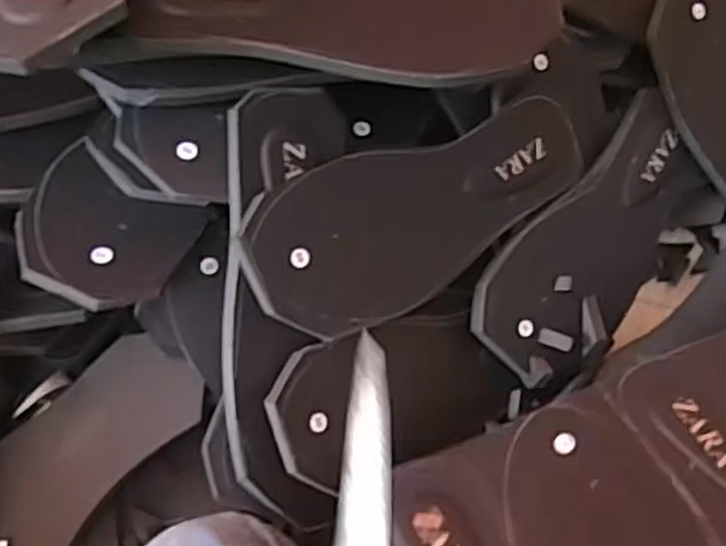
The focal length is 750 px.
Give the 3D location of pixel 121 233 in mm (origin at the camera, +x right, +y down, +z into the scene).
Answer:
(-146, -24, 454)

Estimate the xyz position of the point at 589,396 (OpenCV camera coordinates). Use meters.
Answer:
(0.137, 0.075, 0.455)

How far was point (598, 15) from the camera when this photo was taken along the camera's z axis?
555 mm

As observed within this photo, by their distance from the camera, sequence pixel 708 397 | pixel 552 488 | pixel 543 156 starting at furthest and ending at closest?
pixel 543 156 → pixel 708 397 → pixel 552 488

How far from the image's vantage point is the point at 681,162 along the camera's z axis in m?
0.57

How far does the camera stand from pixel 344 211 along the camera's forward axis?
0.45 m

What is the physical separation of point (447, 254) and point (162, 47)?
0.693 ft

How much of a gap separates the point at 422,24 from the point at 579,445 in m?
0.27

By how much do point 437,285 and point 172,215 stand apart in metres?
0.17

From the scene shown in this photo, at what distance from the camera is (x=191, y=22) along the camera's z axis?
0.42m

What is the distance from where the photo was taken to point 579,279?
1.744 feet

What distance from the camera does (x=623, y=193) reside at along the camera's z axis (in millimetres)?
550

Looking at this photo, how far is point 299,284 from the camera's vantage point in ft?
1.42

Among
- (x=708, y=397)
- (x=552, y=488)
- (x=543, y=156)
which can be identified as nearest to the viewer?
(x=552, y=488)

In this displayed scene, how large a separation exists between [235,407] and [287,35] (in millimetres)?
215

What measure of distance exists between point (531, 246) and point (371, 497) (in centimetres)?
30.5

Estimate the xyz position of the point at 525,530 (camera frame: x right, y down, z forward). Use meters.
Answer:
(0.085, 0.135, 0.396)

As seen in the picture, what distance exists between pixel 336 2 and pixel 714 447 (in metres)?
0.34

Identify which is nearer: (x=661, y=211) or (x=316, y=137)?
(x=316, y=137)

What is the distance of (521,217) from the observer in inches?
20.32

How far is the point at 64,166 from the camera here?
0.47 metres

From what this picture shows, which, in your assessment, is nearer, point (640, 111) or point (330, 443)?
point (330, 443)

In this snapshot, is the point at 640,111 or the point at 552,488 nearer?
the point at 552,488
